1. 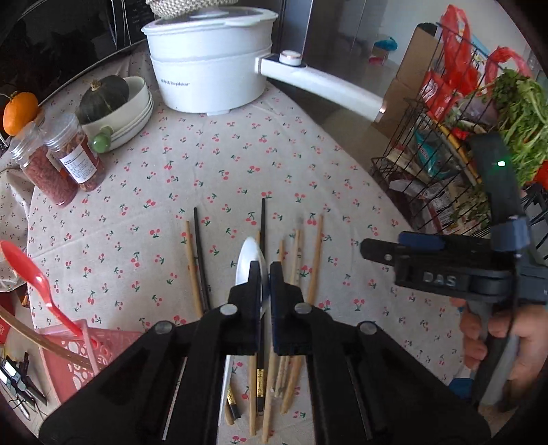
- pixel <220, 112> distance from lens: 0.340 m.
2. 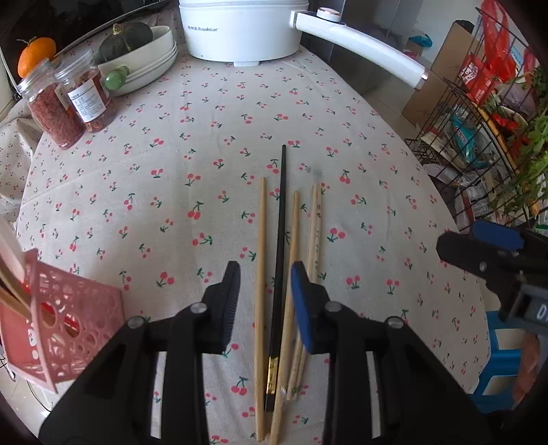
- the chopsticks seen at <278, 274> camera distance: 0.160 m.
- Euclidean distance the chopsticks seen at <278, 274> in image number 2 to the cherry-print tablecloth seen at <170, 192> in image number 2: 0.124 m.
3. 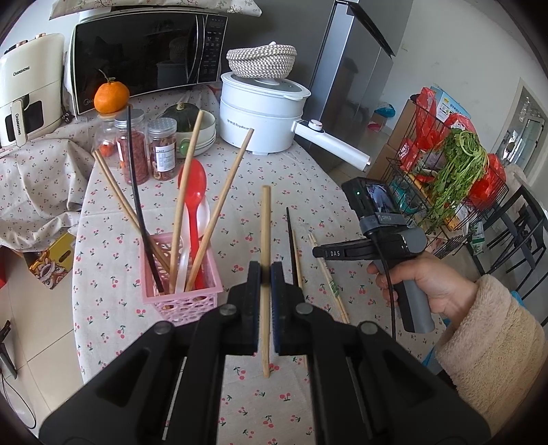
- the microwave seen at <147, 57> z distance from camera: 0.365 m.
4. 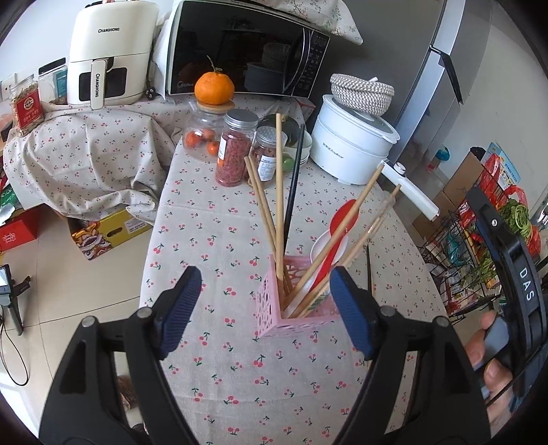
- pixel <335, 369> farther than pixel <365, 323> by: 0.159 m.
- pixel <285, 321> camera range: 0.173 m.
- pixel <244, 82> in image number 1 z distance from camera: 0.299 m.
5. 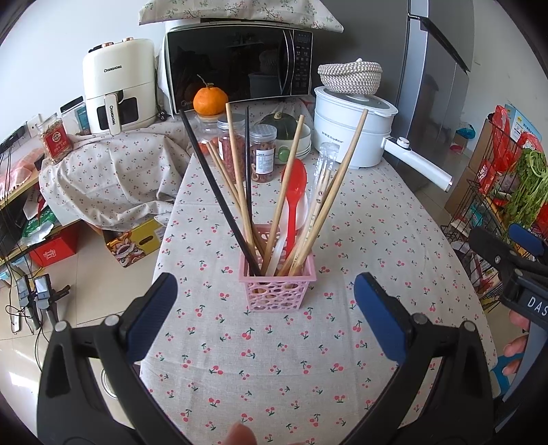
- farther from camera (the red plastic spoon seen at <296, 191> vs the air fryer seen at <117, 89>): The air fryer.
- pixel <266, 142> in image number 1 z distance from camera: 0.318 m.
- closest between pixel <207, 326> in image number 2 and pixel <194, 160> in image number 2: Pixel <207, 326> in image number 2.
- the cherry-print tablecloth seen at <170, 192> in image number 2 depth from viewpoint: 0.187 m.
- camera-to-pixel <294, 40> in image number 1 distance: 0.356 m.
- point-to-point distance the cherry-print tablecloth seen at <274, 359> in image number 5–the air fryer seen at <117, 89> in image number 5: 0.688 m.
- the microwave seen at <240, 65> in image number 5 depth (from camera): 0.481 m.
